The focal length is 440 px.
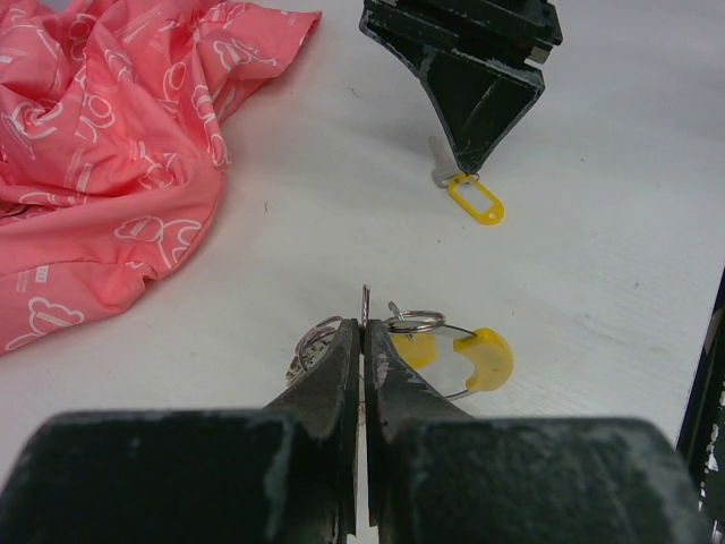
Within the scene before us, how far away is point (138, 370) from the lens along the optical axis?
29.4 centimetres

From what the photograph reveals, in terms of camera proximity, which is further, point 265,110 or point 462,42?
point 265,110

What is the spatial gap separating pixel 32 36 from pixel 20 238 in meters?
0.157

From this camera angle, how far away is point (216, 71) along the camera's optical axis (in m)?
0.341

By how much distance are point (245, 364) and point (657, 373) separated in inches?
9.89

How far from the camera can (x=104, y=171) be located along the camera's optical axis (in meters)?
0.320

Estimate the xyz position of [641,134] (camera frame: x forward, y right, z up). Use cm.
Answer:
(33.5, 20.8, 10.5)

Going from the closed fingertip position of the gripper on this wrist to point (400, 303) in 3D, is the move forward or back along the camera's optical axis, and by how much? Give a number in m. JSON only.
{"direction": "forward", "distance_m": 0.145}

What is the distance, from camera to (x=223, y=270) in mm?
323

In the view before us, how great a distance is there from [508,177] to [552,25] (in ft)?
0.422

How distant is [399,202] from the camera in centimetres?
33.2

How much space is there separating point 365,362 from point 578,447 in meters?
0.077

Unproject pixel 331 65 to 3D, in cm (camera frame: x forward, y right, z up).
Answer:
(41.5, -3.6, 19.4)

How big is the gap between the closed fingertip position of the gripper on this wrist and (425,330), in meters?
0.024

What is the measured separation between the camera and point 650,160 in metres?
0.323

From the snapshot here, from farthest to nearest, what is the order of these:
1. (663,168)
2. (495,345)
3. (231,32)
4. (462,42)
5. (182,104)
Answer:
(231,32), (182,104), (663,168), (462,42), (495,345)

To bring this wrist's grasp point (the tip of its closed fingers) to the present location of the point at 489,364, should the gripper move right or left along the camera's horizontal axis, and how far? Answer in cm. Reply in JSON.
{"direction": "right", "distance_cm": 5.1}

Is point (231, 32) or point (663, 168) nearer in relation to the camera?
point (663, 168)

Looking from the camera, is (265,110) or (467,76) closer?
(467,76)

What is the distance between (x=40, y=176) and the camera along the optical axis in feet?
1.071

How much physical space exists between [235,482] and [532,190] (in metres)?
0.328

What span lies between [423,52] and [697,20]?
32.1cm

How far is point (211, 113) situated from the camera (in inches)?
12.57

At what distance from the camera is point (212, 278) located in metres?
0.321

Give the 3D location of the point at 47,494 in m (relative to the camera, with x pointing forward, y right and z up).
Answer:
(0.030, -0.022, -0.015)

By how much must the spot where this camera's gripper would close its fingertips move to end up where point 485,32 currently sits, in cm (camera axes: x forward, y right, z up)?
(6.9, 6.0, 13.8)

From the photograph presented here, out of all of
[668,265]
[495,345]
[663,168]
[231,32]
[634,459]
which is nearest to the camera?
[634,459]
